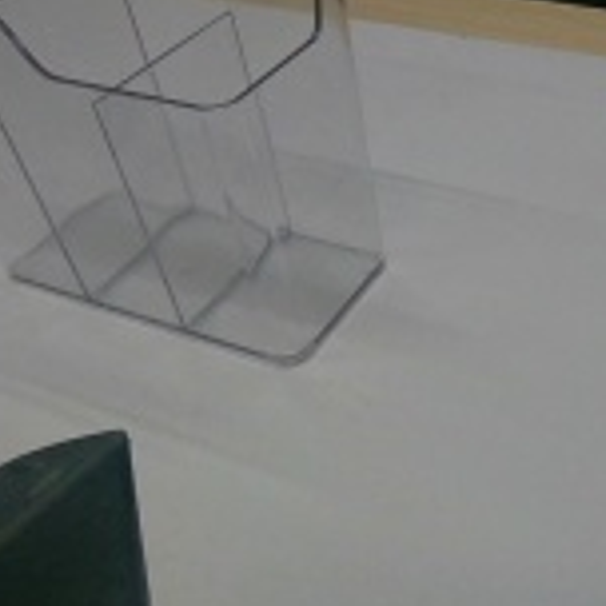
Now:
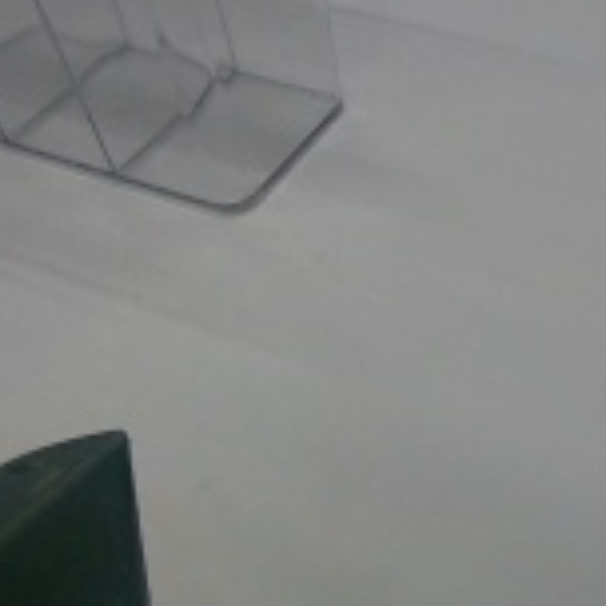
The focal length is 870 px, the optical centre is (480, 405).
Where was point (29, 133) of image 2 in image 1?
[110, 291]
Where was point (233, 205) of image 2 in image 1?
[290, 356]
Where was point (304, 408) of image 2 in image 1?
[357, 543]
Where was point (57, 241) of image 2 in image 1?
[134, 388]
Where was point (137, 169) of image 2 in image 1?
[205, 324]
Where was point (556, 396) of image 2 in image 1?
[580, 531]
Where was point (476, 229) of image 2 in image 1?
[505, 376]
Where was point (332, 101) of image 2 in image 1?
[376, 259]
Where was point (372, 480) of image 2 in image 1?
out of view
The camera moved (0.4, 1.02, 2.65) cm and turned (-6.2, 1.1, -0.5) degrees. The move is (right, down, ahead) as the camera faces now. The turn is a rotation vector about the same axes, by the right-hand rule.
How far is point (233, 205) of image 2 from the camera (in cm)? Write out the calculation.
Match in image 1: (290, 356)
Lens distortion: small
With the camera's turn undone = (290, 356) rotated by (6.2, -1.1, 0.5) degrees = (271, 258)
Disparity in y = 258 - 205 = 53 px
Pixels from centre = 258 - 405 = -147 px
Depth = (focal length × move down - pixels from centre × move ahead) / disparity = (870 × 1.02 - (-147) × 2.65) / 53 = (887.4 - (-389.55)) / 53 = 1276.95 / 53 = 24.1 cm
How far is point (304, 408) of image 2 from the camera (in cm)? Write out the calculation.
Match in image 1: (357, 543)
Lens distortion: small
With the camera's turn undone = (357, 543) rotated by (6.2, -1.1, 0.5) degrees = (341, 447)
Disparity in y = 447 - 408 = 39 px
Pixels from centre = 447 - 405 = 42 px
Depth = (focal length × move down - pixels from centre × move ahead) / disparity = (870 × 1.02 - 42 × 2.65) / 39 = (887.4 - 111.3) / 39 = 776.1 / 39 = 19.9 cm
